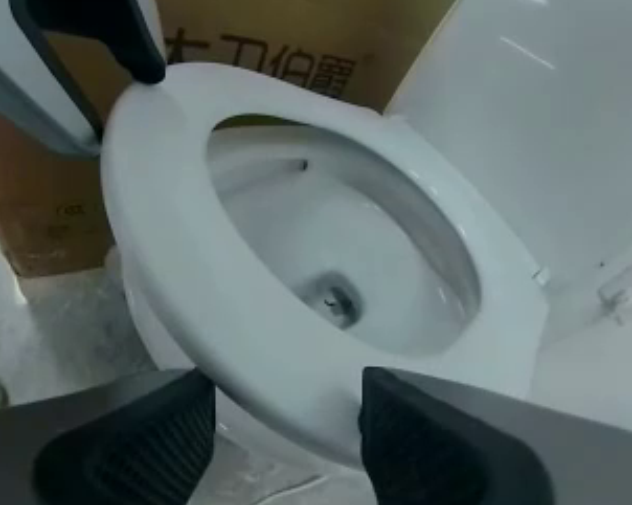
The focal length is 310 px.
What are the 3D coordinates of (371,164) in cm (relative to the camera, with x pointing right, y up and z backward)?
(7.1, 10.9, -38.5)

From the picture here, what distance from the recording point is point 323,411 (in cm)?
10.2

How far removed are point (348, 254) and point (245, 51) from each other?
0.322m

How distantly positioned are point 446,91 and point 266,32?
0.251m

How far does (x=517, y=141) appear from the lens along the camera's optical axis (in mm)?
338

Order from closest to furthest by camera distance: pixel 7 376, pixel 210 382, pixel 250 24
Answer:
pixel 210 382 → pixel 250 24 → pixel 7 376

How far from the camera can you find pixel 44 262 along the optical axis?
1.431 feet

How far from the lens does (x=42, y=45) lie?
78 mm

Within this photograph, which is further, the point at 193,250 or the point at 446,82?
the point at 446,82

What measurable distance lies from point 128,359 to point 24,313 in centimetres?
20.6

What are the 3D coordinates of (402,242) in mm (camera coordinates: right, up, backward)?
(124, 14, -448)

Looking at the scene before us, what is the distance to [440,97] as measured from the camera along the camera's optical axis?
0.389 m

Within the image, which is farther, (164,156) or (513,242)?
(513,242)

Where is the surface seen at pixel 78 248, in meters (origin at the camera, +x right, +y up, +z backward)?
(-0.402, -0.001, -0.454)

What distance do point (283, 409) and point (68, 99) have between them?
141 mm

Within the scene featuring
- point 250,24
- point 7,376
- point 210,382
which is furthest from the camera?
point 7,376

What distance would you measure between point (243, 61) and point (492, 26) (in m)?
0.326

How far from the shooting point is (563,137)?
0.989 feet

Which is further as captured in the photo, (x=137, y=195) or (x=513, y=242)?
(x=513, y=242)

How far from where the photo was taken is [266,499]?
427 mm

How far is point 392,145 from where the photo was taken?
0.376m

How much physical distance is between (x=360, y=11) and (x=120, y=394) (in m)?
0.510

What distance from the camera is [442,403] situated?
0.231 ft
